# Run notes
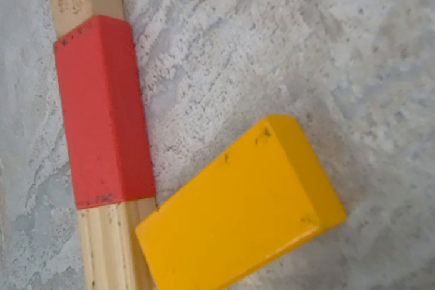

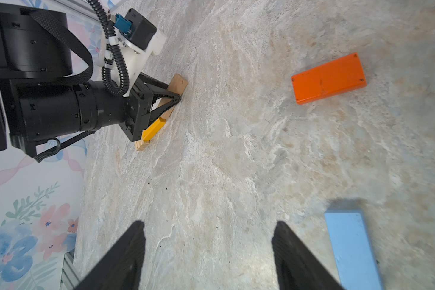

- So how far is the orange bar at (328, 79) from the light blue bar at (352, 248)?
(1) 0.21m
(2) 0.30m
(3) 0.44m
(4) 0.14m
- (4) 0.14m
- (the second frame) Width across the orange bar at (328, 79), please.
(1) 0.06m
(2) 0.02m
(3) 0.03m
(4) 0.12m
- (3) 0.03m
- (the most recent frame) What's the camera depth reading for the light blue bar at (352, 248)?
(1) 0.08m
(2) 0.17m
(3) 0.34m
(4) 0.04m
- (2) 0.17m
